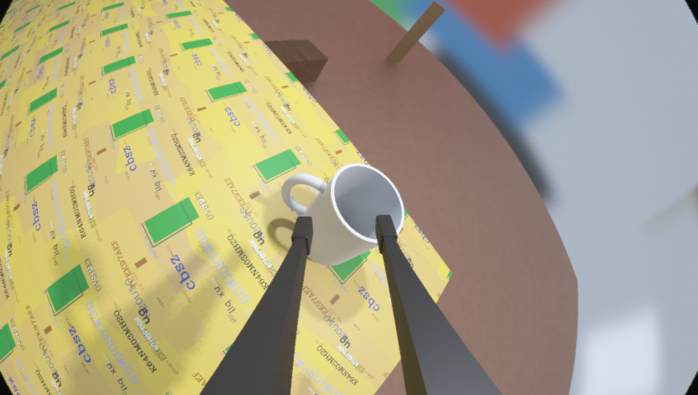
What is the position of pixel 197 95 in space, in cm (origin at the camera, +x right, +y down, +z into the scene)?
(-22.4, -15.1, 28.9)

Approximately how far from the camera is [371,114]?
1.731 m

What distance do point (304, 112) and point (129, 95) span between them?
0.954 ft

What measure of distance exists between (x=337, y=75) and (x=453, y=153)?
50.55 inches

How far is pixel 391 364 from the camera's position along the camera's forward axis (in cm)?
25.8

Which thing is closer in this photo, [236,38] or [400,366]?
[236,38]

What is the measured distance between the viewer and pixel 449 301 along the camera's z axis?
4.253 ft

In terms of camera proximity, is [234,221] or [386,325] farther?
[386,325]

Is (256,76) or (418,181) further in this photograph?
(418,181)

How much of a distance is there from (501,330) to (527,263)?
1080mm

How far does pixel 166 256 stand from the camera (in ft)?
0.634

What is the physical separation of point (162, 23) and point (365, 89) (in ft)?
5.711

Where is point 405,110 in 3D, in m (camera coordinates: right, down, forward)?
(0.506, -0.779, 2.040)

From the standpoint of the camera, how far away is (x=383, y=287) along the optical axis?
307mm

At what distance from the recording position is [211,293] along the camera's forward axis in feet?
0.666

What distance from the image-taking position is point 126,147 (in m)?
0.205

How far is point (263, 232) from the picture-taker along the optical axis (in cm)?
26.2
